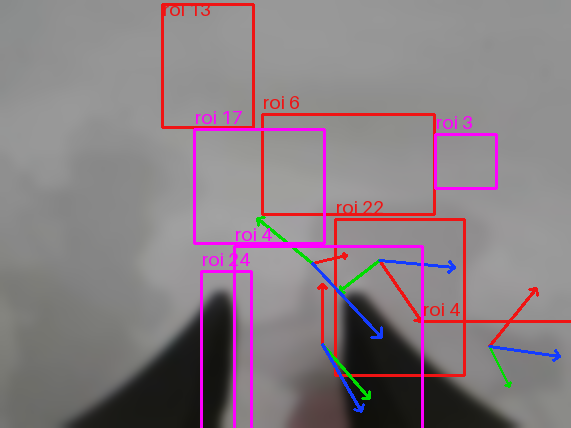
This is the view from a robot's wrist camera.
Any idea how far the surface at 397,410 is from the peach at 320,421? 20.5 cm.
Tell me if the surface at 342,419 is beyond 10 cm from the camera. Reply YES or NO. YES.
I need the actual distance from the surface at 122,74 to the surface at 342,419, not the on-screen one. 25.5 cm.
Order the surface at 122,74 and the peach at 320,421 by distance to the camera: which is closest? The peach at 320,421.
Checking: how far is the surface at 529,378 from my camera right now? 24.7 cm.
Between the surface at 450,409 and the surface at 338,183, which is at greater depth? The surface at 338,183.
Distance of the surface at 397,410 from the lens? 7.4 cm.
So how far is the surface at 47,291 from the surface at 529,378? 28.3 cm.
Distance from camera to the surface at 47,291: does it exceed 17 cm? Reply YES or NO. YES.
